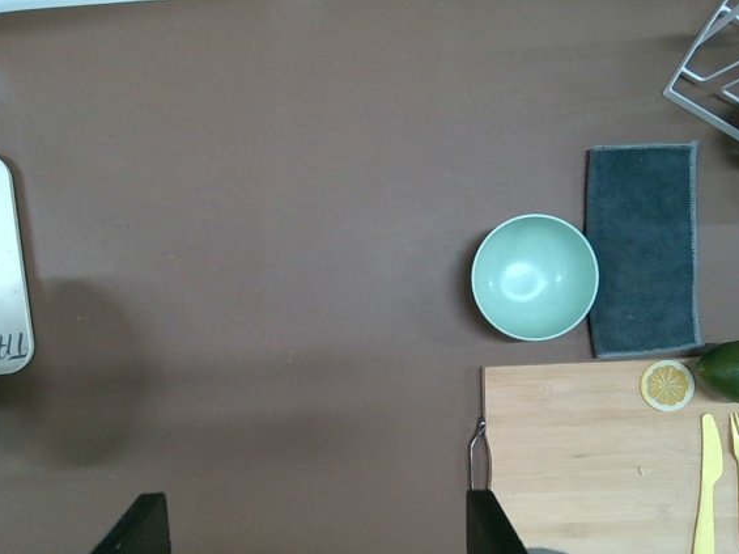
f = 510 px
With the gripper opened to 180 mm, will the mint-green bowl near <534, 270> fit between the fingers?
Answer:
yep
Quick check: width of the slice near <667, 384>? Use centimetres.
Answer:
The slice near <667, 384>: about 5.9 cm.
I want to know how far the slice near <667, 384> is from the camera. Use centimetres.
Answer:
56.5 cm or so.
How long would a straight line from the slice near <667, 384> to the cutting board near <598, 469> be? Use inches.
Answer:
That's roughly 4.9 in.
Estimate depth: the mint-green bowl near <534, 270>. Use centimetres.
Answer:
Close to 57.1 cm.
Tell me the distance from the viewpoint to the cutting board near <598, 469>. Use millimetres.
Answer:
It's 573 mm away.
